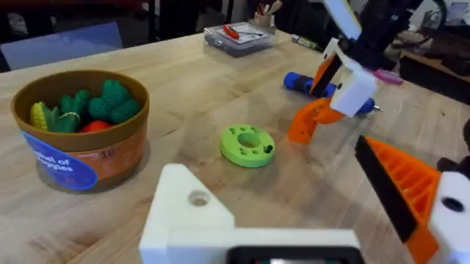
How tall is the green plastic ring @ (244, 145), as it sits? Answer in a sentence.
In this pose, the height of the green plastic ring @ (244, 145) is 0.025 metres.
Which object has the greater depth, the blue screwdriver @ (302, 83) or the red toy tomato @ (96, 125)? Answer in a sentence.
Between the blue screwdriver @ (302, 83) and the red toy tomato @ (96, 125), the greater distance from the camera belongs to the blue screwdriver.
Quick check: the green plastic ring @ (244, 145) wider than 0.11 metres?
Nope
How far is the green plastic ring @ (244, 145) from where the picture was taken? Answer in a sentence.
The green plastic ring @ (244, 145) has a depth from the camera of 0.443 metres.
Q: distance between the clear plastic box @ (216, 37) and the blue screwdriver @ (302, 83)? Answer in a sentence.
Going straight from the clear plastic box @ (216, 37) to the blue screwdriver @ (302, 83) covers 0.290 metres.
